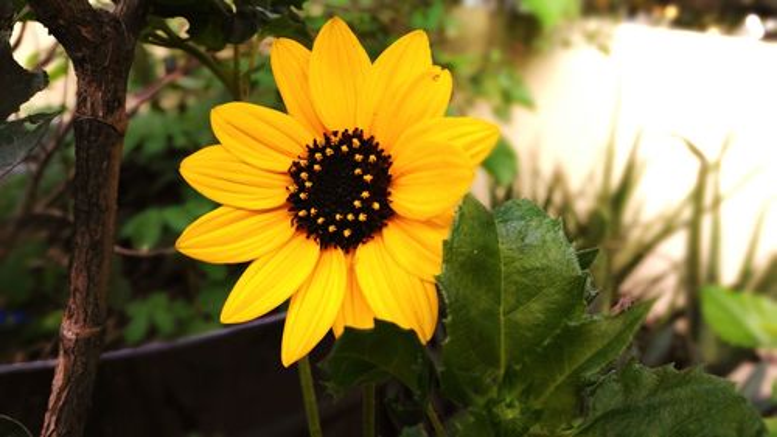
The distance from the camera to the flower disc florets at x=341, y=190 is 25.6 cm.
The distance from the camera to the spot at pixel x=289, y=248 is 24.9 cm.
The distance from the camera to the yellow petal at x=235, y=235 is 24.6 cm.
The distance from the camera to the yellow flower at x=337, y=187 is 25.7 cm.
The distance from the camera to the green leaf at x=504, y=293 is 23.2 cm.
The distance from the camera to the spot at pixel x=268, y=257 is 24.6 cm.
